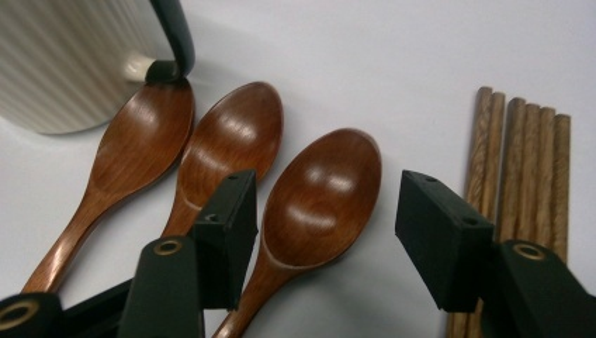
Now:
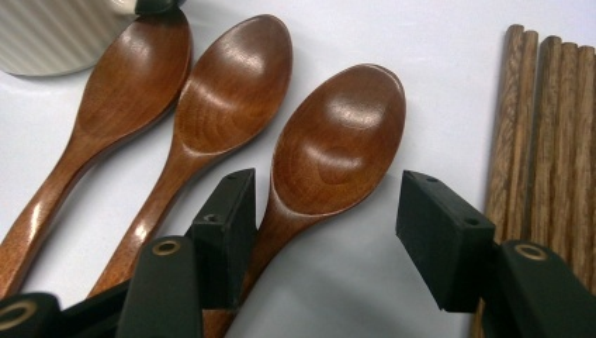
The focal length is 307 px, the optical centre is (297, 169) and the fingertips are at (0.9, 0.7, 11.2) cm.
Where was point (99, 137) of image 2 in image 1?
[110, 193]
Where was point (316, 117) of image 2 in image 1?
[304, 175]
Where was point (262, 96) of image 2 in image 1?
[255, 155]
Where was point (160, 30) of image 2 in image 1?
[167, 93]
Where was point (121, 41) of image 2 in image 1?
[132, 103]
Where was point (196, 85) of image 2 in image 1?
[197, 144]
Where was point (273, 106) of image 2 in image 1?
[265, 164]
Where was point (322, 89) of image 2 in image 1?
[309, 150]
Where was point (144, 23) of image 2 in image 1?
[152, 87]
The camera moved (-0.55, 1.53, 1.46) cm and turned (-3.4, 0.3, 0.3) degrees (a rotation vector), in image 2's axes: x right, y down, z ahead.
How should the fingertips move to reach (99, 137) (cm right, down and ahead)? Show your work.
Same point in image 1: (110, 193)
Lens distortion: small
Without the rotation = (110, 193) rotated by (3.4, -0.3, -0.3) degrees = (108, 176)
Shift in y = 176 - 137 = 39 px
Pixels from centre = 176 - 169 = 7 px
Depth = (focal length * move down - pixels from centre * move ahead) / shift = (307 * 1.53 - 7 * 1.46) / 39 = (469.71 - 10.22) / 39 = 459.49 / 39 = 11.8 cm
Right of the camera = (x - centre x) * depth / focal length = (99 - 297) * 11.8 / 307 = -7.6 cm
Down from the camera = (y - centre y) * depth / focal length = (137 - 169) * 11.8 / 307 = -1.2 cm
Offset = (right, down, depth) - fingertips = (-7.6, -1.2, 11.8) - (0.9, 0.7, 11.2) = (-8.5, -1.9, 0.6) cm
Is that point where the fingertips would close? no
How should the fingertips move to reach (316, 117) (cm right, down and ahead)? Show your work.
Same point in image 1: (304, 175)
Lens distortion: small
Without the rotation = (304, 175) rotated by (3.4, -0.3, -0.3) degrees = (302, 157)
Shift in y = 157 - 117 = 40 px
Pixels from centre = 157 - 169 = -12 px
Depth = (focal length * move down - pixels from centre * move ahead) / shift = (307 * 1.53 - (-12) * 1.46) / 40 = (469.71 - (-17.52)) / 40 = 487.23 / 40 = 12.2 cm
Right of the camera = (x - centre x) * depth / focal length = (316 - 297) * 12.2 / 307 = 0.8 cm
Down from the camera = (y - centre y) * depth / focal length = (117 - 169) * 12.2 / 307 = -2.1 cm
Offset = (right, down, depth) - fingertips = (0.8, -2.1, 12.2) - (0.9, 0.7, 11.2) = (-0.1, -2.8, 1.0) cm
Is that point where the fingertips would close? no
